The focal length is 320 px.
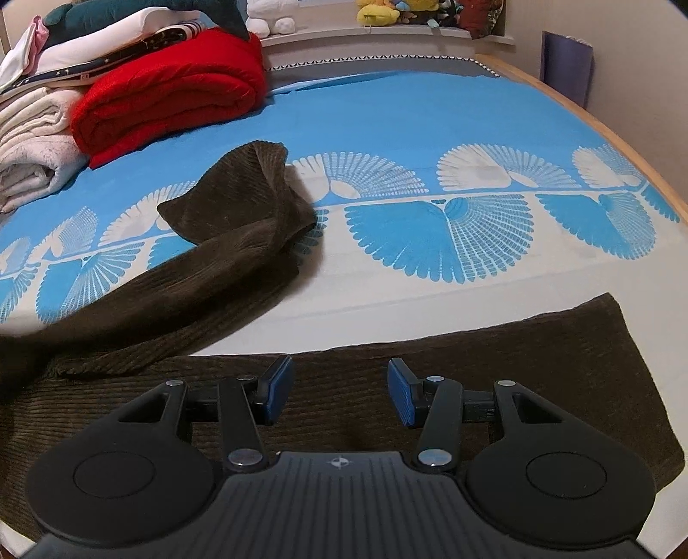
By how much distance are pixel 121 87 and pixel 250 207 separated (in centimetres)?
57.9

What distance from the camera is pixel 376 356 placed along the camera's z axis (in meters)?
0.266

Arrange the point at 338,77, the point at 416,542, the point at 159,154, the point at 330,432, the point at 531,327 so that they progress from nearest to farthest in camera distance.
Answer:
1. the point at 416,542
2. the point at 330,432
3. the point at 531,327
4. the point at 159,154
5. the point at 338,77

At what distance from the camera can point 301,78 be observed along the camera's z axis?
0.856m

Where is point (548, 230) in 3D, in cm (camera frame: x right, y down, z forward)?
(27.2, -8.1, 36.0)

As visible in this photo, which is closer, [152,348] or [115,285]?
[152,348]

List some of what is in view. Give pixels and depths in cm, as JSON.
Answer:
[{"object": "bed", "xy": [430, 102], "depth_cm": 63.7}, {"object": "red folded blanket", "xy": [171, 90], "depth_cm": 57.8}, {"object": "brown corduroy pants", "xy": [494, 369], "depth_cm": 25.3}]

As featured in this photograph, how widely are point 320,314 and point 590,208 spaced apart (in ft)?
1.413

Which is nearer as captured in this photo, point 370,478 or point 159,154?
point 370,478

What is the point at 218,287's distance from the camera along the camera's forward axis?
0.316 metres

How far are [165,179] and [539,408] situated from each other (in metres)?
0.687

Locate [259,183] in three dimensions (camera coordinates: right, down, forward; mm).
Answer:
(-107, -140, 397)

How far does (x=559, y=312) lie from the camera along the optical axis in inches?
11.12

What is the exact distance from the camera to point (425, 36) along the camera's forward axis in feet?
2.934

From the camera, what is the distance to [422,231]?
0.381 metres

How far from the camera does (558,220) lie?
1.211ft

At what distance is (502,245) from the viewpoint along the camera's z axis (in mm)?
353

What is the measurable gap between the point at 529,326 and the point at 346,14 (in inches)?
54.18
